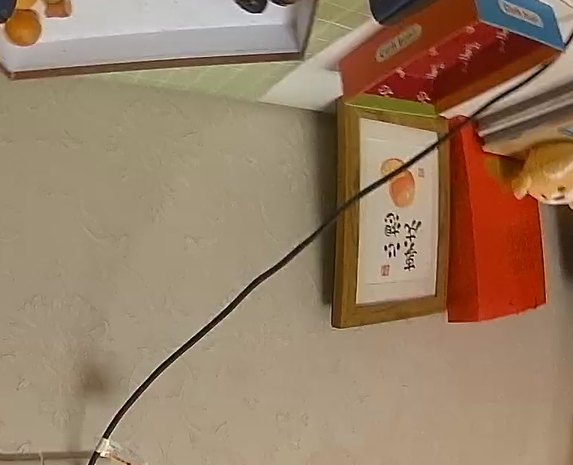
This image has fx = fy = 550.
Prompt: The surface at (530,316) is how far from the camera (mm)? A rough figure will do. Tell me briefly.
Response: 1157 mm.

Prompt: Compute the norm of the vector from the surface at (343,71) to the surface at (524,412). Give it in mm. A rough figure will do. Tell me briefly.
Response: About 908 mm.

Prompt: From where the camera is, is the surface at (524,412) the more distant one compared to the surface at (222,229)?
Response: yes

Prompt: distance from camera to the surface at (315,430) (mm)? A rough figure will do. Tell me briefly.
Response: It's roughly 789 mm from the lens.

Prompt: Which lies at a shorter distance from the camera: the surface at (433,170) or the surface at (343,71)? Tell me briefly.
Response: The surface at (343,71) is closest.

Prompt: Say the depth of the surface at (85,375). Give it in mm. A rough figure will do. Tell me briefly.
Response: 612 mm from the camera.

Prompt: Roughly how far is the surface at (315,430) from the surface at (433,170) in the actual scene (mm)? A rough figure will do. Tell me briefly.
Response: My estimate is 463 mm.

